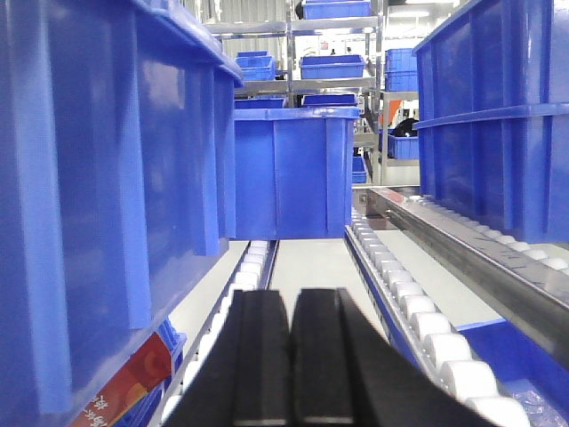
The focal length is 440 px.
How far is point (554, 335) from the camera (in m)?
0.337
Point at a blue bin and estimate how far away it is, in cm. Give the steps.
Position in the image: (293, 156)
Opposite edges: (297, 109), (298, 238)
Apparent span = √((298 − 297)² + (238 − 109)²) = 129 px
Actual span ≈ 17.3 cm
Depth = focal length × actual span / apparent span = 440 × 17.3 / 129 = 59.0 cm
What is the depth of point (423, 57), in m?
0.857
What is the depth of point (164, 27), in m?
0.237
